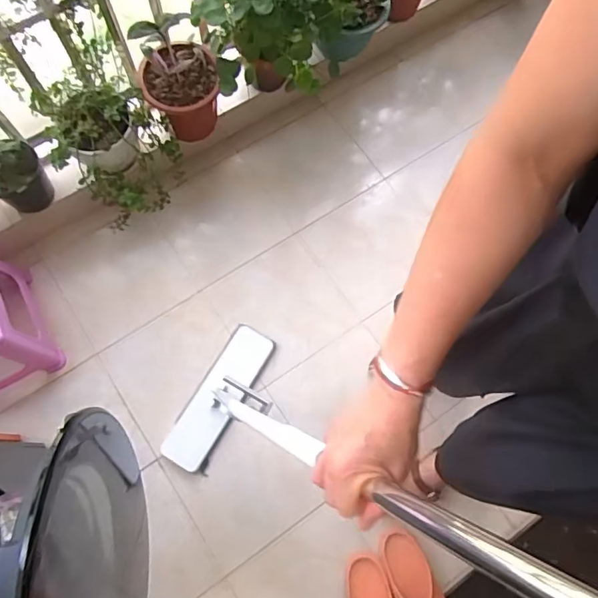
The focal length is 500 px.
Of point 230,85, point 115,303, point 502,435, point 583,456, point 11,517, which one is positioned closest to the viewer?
point 583,456

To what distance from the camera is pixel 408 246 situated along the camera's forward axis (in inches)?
51.55

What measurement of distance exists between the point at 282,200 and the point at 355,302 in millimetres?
356

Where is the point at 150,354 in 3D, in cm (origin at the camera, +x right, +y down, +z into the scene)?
(-36.2, 13.6, 121.0)

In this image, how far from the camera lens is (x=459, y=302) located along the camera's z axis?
369 millimetres

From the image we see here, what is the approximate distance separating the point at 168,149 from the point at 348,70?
622mm

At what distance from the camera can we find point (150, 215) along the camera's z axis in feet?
4.147

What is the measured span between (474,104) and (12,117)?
1.256 meters

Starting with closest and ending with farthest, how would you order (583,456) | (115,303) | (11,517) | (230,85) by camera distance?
(583,456) < (11,517) < (230,85) < (115,303)

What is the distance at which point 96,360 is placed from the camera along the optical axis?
3.915 ft

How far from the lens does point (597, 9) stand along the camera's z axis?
0.212 m

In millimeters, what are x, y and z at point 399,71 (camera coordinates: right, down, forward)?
(307, -697, 1520)

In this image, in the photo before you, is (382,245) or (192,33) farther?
(382,245)

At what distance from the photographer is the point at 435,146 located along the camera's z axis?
144.3cm

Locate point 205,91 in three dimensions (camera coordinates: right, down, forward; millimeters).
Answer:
(-212, -469, 1124)

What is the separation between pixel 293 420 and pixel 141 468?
14.11 inches

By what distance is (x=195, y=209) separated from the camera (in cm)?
130.1

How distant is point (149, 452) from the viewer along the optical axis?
1.135 metres

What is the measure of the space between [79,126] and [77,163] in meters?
0.090

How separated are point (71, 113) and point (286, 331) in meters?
0.691

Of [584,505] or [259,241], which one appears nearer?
[584,505]

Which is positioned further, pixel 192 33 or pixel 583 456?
pixel 192 33

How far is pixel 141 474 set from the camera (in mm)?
1109
